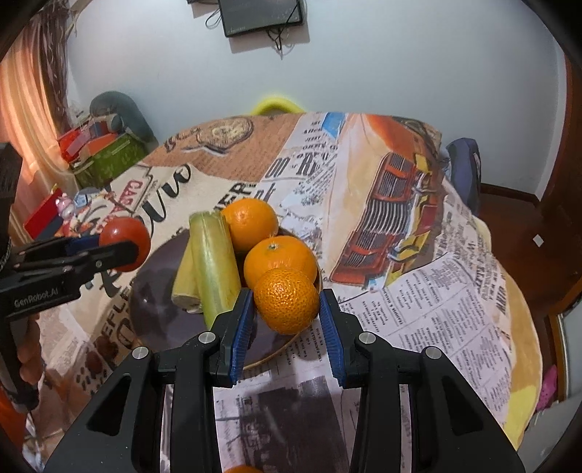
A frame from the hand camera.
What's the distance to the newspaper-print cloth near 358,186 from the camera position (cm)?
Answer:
About 28.4 cm.
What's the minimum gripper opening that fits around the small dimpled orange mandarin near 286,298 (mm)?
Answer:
I'd put it at 30 mm.
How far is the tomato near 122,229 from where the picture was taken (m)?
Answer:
Roughly 0.149 m from the viewpoint.
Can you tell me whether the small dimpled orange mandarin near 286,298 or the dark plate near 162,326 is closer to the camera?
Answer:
The small dimpled orange mandarin.
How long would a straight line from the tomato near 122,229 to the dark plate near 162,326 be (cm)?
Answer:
9.4 cm or so.
